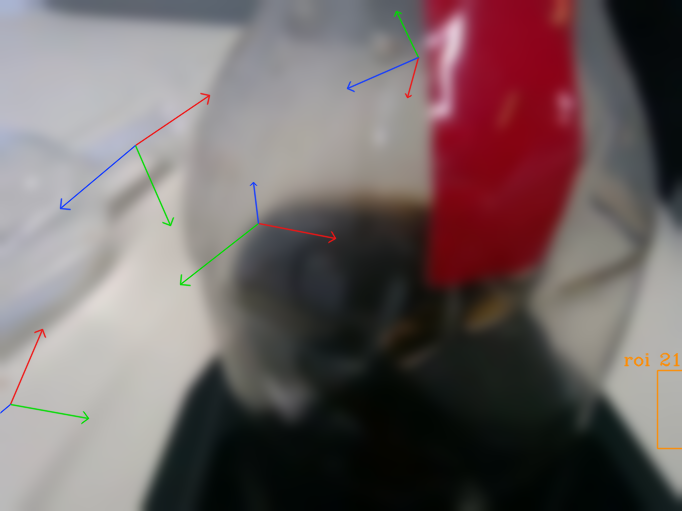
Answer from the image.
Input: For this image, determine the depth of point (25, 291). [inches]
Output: 7.1
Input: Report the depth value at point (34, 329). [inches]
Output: 6.8
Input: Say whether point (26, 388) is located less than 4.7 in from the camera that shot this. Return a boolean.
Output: false
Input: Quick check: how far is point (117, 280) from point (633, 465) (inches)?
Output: 7.9
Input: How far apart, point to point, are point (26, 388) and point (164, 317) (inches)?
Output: 2.1
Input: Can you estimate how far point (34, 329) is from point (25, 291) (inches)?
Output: 0.8
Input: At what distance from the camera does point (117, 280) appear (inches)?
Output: 7.7
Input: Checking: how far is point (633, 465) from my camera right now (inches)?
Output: 2.4
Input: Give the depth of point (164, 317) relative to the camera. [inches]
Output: 7.1
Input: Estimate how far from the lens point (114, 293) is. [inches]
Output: 7.5
